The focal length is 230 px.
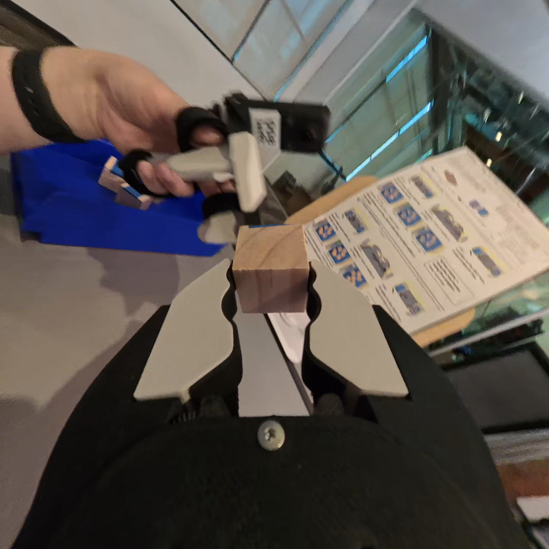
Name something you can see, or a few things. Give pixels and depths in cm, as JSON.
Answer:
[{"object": "white stand", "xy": [289, 335], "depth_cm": 53.8}]

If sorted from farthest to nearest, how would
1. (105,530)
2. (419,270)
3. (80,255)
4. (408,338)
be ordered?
(419,270) → (80,255) → (408,338) → (105,530)

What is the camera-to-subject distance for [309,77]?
2887 mm

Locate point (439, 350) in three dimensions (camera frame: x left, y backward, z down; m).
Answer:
(-2.478, -3.462, 1.145)

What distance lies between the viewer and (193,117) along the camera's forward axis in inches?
6.09

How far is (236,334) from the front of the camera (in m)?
0.08

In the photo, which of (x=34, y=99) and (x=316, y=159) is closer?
(x=34, y=99)

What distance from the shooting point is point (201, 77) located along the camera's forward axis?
2.41 m

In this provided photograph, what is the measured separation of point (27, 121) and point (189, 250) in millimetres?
264

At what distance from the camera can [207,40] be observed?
7.184ft

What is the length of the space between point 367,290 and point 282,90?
3389 mm

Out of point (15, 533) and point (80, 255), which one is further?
point (80, 255)

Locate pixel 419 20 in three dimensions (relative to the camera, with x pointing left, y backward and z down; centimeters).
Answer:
(-157.1, -248.9, -274.5)

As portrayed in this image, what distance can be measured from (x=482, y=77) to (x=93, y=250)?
4227 millimetres

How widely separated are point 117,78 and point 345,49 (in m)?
3.61

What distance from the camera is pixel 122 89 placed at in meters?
0.17

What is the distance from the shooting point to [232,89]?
264.5cm

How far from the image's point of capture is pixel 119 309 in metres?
0.31
